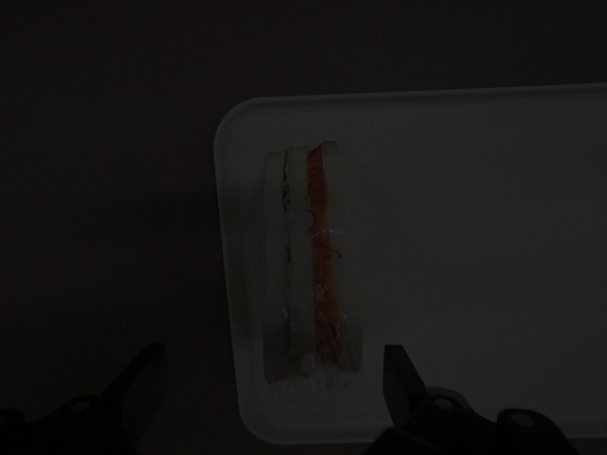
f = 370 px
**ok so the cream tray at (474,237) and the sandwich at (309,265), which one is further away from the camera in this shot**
The cream tray

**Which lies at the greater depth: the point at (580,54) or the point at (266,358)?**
The point at (580,54)

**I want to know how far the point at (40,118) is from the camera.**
10.0 inches

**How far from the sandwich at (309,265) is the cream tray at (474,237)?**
5.5 inches

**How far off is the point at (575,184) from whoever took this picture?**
10.1 inches

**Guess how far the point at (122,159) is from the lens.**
10.2 inches

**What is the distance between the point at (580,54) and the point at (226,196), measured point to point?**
9.9 inches

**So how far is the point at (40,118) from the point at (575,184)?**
14.8 inches

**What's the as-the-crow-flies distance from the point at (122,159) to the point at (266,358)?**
7.0 inches

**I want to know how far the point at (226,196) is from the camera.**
10.2 inches

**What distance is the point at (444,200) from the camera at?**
10.2 inches

